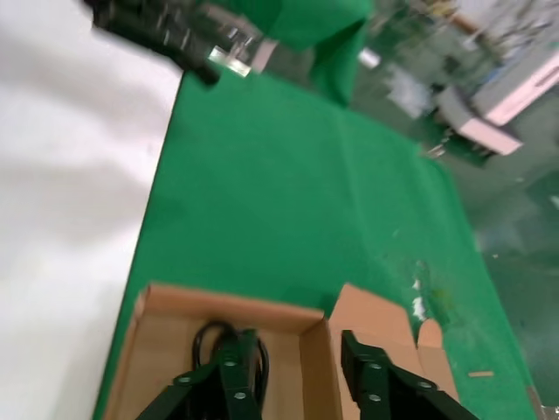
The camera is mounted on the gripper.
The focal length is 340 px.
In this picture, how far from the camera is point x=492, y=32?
458.4 centimeters

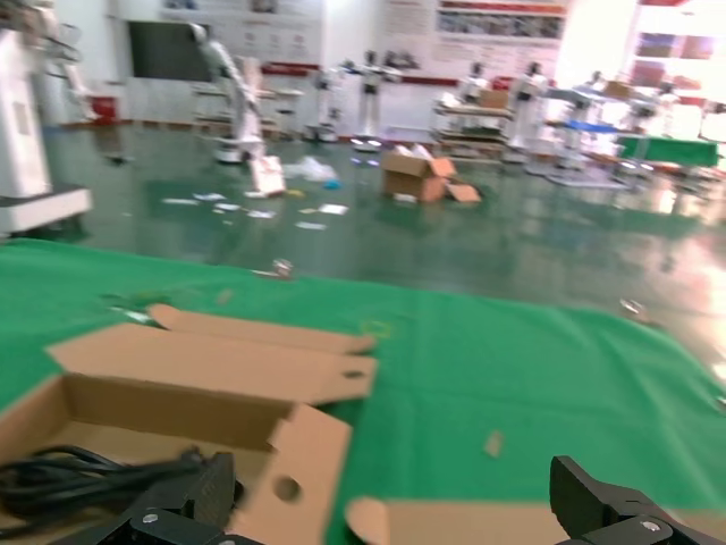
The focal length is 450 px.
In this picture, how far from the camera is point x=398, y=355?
58.5 centimeters

